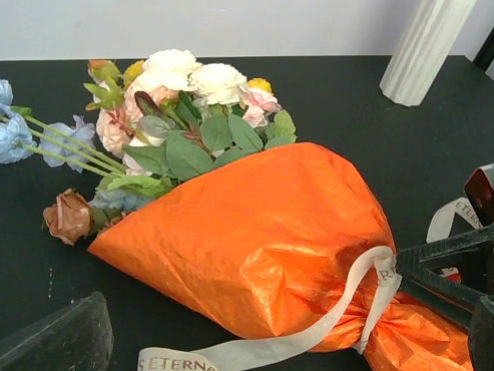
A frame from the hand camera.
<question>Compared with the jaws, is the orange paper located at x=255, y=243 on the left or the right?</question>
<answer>Left!</answer>
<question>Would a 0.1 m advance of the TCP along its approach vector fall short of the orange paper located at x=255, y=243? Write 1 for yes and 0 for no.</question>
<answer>1</answer>
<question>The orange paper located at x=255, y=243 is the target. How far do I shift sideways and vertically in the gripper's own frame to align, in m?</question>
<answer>Go 0.031 m left and 0.106 m down.</answer>
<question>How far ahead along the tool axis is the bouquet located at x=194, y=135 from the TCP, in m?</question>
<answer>0.280 m in the pointing direction.</answer>
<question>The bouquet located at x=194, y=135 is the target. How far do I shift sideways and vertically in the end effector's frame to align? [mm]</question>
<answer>You'd move 93 mm left and 45 mm down.</answer>
